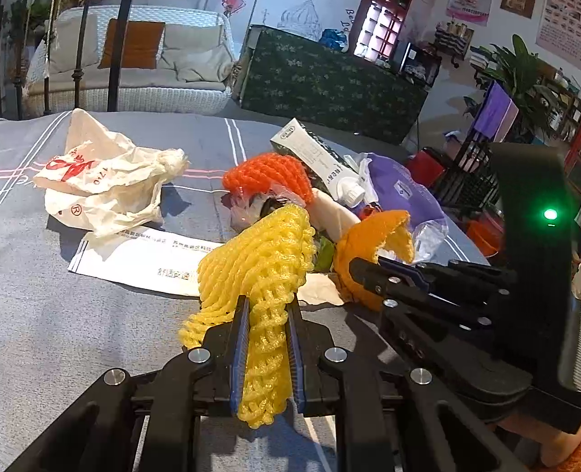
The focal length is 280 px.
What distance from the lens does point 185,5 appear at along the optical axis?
1.57 m

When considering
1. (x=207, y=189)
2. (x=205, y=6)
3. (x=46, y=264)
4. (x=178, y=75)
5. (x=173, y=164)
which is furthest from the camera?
(x=205, y=6)

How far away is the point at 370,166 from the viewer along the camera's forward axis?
0.36 metres

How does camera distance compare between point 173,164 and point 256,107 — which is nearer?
point 173,164

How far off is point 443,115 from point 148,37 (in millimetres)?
2649

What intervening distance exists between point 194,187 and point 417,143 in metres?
2.92

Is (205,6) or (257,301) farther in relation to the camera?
(205,6)

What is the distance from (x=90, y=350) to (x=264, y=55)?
222.2 cm

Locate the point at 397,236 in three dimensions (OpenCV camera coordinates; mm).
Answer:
(88, 1, 218)

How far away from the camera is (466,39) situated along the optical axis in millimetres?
1837

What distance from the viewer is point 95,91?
877 mm

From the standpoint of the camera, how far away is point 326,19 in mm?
2027

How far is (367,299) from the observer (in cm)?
21.8

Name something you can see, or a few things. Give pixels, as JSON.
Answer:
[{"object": "yellow foam net", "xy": [262, 277]}, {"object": "blue-grey bedspread", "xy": [17, 290]}]

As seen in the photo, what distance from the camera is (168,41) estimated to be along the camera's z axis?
1.24 metres

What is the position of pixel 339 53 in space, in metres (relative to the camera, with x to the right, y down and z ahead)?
(0.435, -1.512, 1.946)

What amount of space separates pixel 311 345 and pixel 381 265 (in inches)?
4.71

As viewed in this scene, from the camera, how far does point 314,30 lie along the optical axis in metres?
2.09
